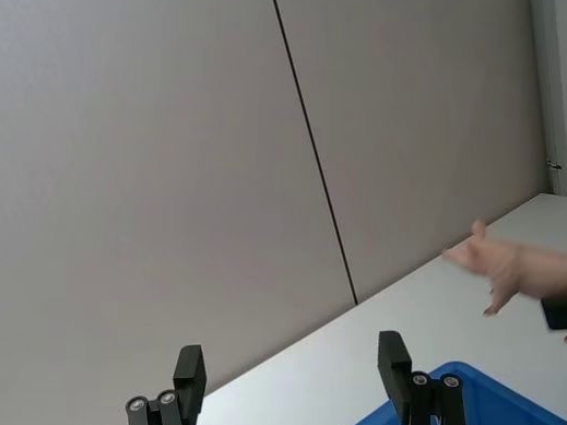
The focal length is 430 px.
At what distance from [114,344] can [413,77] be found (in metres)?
0.508

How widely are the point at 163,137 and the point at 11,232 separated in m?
0.172

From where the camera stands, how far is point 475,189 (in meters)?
0.689

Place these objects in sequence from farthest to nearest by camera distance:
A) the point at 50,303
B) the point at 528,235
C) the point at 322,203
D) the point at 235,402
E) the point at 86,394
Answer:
the point at 528,235
the point at 322,203
the point at 235,402
the point at 86,394
the point at 50,303

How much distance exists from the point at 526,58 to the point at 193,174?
0.569m

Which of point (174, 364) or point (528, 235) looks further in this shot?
point (528, 235)

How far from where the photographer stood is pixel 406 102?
1.956 feet

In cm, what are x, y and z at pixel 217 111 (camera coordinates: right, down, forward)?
(-7.3, -11.2, 47.9)

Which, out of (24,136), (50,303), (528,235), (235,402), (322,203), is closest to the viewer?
(24,136)

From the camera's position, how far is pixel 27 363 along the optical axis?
423 millimetres

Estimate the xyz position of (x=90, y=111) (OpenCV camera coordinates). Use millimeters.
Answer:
(-190, -99, 418)

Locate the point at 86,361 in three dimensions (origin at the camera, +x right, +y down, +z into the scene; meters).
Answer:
(-0.208, 0.157, 0.450)

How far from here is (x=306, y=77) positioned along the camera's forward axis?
0.522 metres

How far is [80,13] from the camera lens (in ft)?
1.315

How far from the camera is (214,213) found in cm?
49.4

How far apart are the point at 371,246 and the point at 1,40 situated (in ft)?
1.598

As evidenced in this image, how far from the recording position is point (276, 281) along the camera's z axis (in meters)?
0.546

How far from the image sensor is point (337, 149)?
21.98 inches

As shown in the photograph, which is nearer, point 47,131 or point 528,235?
point 47,131

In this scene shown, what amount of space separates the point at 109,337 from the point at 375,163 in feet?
1.290

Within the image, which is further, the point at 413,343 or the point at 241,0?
the point at 413,343

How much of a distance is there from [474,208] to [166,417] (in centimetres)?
65.1

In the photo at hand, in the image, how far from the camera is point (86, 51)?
408 mm
